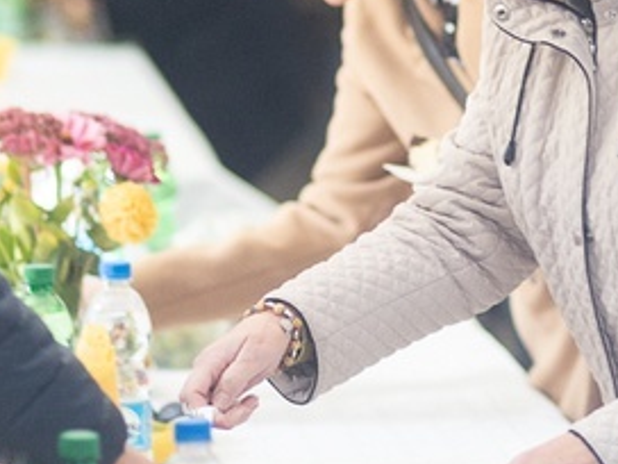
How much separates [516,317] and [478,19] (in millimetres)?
458

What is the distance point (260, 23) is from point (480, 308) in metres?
5.03

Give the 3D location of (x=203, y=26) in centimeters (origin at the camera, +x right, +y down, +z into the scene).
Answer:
(-33, -63, 728)

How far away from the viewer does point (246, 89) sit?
7.35 meters

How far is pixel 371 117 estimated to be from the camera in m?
3.08

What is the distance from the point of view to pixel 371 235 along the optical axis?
2521mm

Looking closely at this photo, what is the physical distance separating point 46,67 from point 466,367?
3.26 metres

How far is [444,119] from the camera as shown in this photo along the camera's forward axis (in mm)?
2944

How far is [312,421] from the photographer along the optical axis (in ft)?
8.93

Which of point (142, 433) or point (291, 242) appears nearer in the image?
point (142, 433)

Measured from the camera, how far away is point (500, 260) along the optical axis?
2.50 meters

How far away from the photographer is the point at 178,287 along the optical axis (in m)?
2.98

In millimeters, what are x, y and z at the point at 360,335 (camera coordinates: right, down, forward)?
(52, 105, 2429)

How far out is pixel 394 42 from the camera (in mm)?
2988

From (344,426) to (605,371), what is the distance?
0.45 m

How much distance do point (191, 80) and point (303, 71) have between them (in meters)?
0.77

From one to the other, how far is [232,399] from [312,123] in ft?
20.2

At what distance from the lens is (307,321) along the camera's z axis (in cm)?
241

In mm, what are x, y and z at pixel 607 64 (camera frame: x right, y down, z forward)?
(285, -159, 2251)
